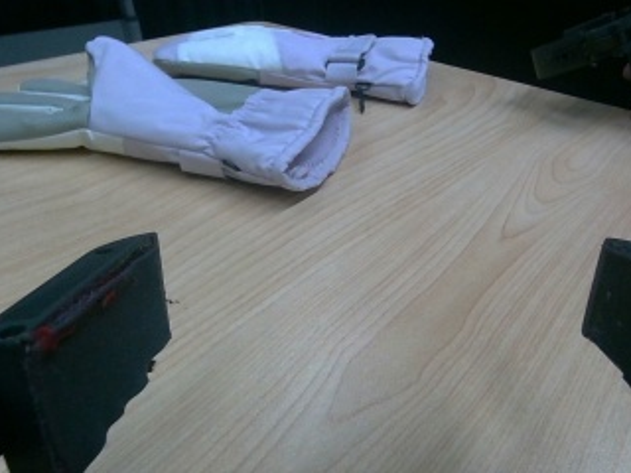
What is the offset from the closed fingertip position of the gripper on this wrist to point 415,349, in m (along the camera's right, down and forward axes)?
(0.022, 0.034, 0.044)

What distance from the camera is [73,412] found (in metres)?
0.062

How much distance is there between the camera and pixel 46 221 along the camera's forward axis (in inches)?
8.70

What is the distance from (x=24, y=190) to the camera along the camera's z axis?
24.5 cm

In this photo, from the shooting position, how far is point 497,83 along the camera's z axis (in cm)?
39.6

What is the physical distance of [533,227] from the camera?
0.715ft

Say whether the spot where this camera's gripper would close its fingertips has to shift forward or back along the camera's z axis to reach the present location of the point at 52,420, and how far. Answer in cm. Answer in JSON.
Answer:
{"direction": "back", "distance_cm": 5.4}

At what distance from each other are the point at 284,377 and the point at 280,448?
25 mm

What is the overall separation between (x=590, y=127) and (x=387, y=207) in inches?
8.12

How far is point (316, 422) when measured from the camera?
134 millimetres

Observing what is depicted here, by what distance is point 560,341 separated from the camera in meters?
0.159

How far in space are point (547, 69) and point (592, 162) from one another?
0.090 m

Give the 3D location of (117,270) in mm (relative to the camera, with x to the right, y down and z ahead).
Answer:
(-33, 6, 74)

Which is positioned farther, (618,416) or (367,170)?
(367,170)

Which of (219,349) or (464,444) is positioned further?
(219,349)

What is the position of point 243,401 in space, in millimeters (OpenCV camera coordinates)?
(-23, 54, 141)

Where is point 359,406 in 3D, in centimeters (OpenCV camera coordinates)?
(1.5, 5.6, 13.9)

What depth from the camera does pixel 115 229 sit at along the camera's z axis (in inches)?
8.46

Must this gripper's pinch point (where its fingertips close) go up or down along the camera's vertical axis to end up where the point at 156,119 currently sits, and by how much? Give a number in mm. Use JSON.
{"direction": "up", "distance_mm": 74}

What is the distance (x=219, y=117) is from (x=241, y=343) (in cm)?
14.3

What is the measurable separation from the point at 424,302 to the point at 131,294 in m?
0.128

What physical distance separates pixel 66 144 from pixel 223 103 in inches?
4.56

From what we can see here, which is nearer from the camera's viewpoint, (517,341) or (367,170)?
(517,341)

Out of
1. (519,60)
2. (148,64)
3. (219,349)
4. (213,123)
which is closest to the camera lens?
(219,349)

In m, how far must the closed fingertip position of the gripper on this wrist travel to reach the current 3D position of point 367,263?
0.083

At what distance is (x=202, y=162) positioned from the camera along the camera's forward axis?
239mm

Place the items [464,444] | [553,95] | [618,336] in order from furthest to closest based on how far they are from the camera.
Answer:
[553,95], [464,444], [618,336]
